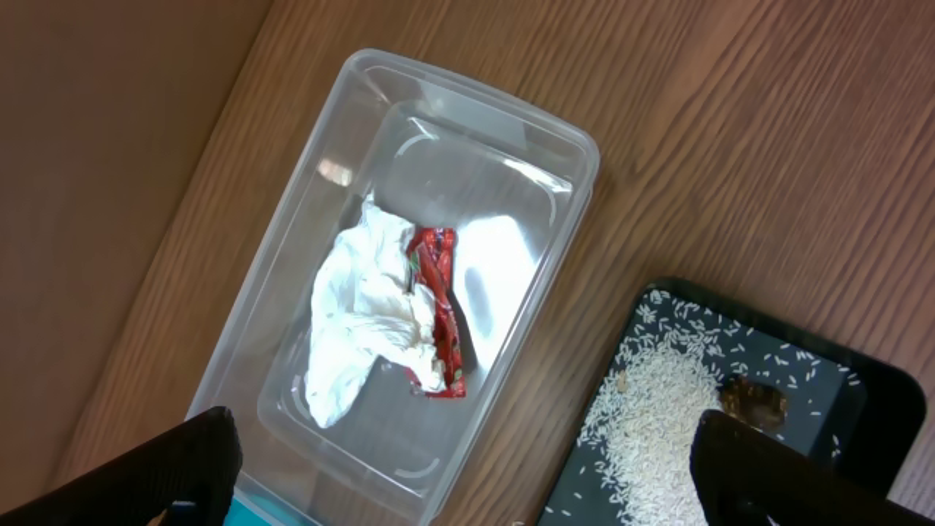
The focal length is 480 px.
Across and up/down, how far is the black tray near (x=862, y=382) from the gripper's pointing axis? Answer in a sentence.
Go 11.0 in to the right and 5.7 in down.

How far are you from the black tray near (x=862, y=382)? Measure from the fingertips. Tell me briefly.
About 14.6 in.

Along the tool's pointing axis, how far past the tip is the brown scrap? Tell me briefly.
About 7.8 in.

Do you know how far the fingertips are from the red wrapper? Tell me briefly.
roughly 11.0 in

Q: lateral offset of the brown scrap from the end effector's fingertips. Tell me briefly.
For the brown scrap: 8.2 in to the right.

